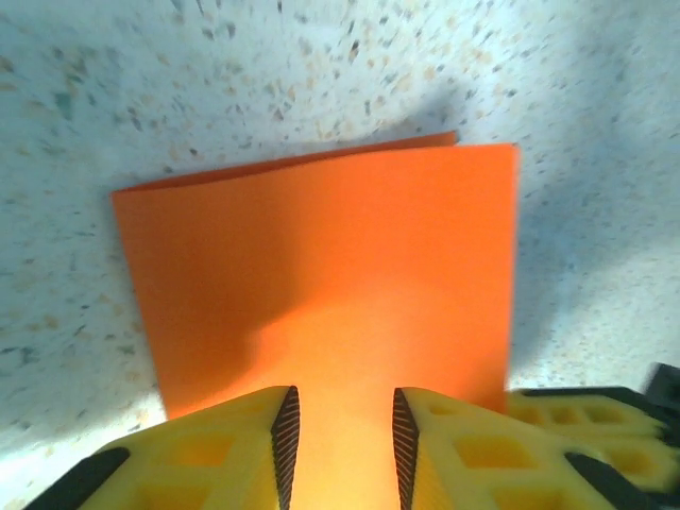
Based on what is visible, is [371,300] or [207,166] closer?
[207,166]

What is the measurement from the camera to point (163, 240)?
0.276ft

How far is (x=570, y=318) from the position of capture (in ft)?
0.709

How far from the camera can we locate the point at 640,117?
194mm

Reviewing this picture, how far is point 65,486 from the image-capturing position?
5.5 centimetres

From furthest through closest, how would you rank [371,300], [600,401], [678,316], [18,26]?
[678,316] → [600,401] → [371,300] → [18,26]

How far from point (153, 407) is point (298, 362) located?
0.036 meters

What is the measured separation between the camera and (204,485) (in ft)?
0.187

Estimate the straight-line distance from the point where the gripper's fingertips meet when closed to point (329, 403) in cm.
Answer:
2.7

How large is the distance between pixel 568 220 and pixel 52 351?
19.3cm

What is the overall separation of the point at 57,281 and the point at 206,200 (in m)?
0.032

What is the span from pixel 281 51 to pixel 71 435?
93mm

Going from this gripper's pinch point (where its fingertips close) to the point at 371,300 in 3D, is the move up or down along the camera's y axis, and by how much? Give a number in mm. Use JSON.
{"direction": "up", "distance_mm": 22}

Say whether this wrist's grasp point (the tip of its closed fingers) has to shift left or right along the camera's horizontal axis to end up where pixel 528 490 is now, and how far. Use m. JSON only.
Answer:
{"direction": "right", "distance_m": 0.025}

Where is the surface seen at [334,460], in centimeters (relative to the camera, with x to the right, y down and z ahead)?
(-0.2, 6.3, 12.5)

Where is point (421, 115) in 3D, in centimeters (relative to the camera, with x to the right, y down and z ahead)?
(2.3, -3.9, 11.6)

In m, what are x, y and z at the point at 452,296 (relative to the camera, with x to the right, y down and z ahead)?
(0.034, 0.013, 0.127)

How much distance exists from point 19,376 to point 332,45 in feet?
0.310

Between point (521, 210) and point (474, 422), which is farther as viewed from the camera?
point (521, 210)

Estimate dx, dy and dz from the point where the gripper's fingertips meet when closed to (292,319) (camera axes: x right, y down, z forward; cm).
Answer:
(-1.3, -1.8, 1.2)

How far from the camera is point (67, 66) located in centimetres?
6.9

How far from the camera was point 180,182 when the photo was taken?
8.5cm

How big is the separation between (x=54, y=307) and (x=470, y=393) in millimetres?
120

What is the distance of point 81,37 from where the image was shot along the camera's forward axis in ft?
0.226

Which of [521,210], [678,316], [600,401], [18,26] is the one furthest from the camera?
[678,316]

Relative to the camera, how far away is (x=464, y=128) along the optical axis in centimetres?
12.8
